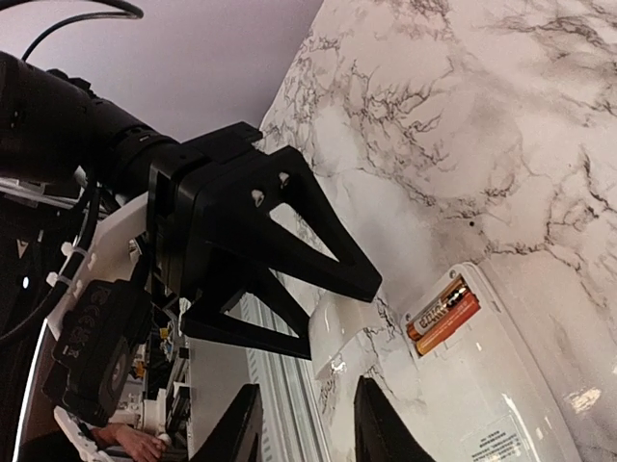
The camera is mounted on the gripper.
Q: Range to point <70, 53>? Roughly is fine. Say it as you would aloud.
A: Forty-eight centimetres
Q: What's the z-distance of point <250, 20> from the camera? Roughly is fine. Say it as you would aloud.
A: Fifty-three centimetres
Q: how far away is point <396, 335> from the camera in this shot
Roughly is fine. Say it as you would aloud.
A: Nineteen centimetres
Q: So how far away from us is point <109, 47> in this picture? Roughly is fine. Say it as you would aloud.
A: Fifty centimetres
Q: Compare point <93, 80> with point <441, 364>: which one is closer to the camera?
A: Point <441, 364>
